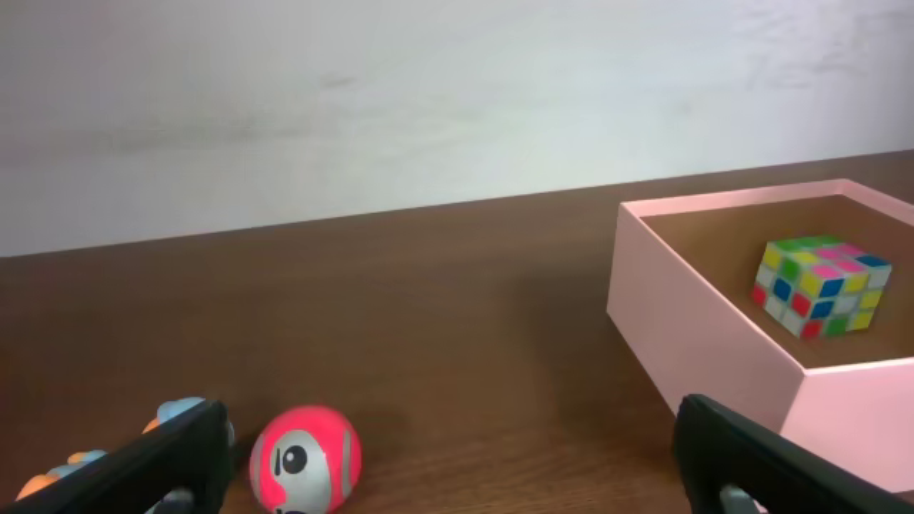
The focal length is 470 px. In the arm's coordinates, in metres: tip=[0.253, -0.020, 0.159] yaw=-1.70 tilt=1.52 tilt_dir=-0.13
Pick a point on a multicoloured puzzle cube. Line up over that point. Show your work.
Multicoloured puzzle cube: at (820, 279)
Where the gripper would land: below the image
Offset right in the image ≈ 0.245 m
Offset up in the image ≈ 0.205 m
Image right, in the arm's axes = (cos(yaw), sin(yaw)) = (cos(-1.70), sin(-1.70)) = (-0.129, -0.992)
Image up, in the arm's axes = (-sin(yaw), cos(yaw)) = (0.992, -0.129)
Move = offset right · image right + offset up · image up = 0.245 · (-0.129, -0.992) + 0.205 · (0.992, -0.129) = (0.172, -0.269) m
New position = tip + move = (0.253, -0.020) + (0.172, -0.269) = (0.425, -0.289) m
Length of the move = √(0.172² + (-0.269)²) = 0.319 m
Lined up before moving (within 0.02 m)? 0.319 ≥ 0.02, so no
